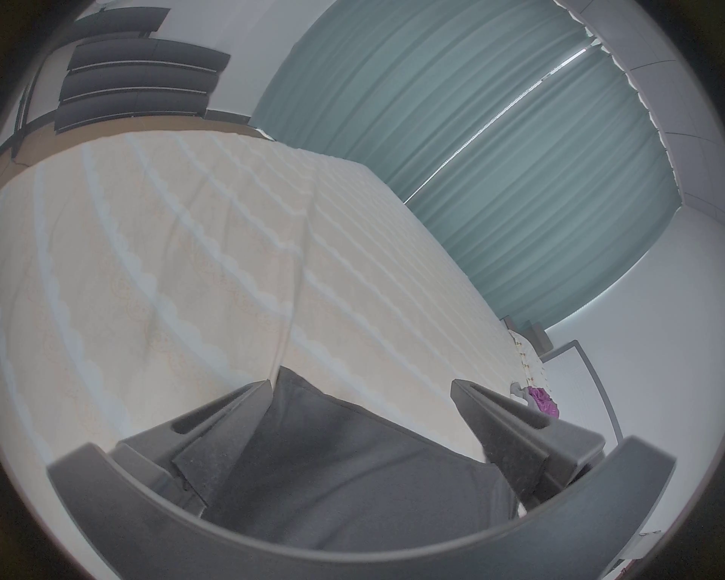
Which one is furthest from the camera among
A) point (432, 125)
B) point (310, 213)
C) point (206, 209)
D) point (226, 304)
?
point (432, 125)

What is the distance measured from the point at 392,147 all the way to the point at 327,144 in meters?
0.510

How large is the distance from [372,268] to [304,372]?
226 mm

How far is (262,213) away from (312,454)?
281mm

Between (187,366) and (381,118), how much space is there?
1637mm

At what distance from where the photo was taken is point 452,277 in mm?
803

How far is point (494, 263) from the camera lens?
53.39 inches

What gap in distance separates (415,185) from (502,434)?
1476 millimetres

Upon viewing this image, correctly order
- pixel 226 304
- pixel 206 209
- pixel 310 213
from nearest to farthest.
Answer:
pixel 226 304 < pixel 206 209 < pixel 310 213

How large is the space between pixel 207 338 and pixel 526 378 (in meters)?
1.367

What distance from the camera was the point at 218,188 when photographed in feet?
0.684

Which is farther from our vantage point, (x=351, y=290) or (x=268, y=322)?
(x=351, y=290)

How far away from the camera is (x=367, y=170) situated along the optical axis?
1021 mm

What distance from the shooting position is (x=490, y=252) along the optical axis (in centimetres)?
132.9

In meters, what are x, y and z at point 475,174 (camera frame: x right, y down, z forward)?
(0.779, -0.795, 1.104)

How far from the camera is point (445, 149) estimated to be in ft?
3.580

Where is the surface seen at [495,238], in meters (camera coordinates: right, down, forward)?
(0.997, -0.389, 1.265)

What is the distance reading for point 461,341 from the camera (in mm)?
454

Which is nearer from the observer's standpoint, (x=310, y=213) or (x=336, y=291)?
(x=336, y=291)

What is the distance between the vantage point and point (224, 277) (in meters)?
0.160

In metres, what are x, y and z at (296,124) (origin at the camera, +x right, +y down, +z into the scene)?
(-0.552, -1.397, 1.294)

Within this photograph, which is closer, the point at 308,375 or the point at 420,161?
the point at 308,375

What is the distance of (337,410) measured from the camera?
153 millimetres
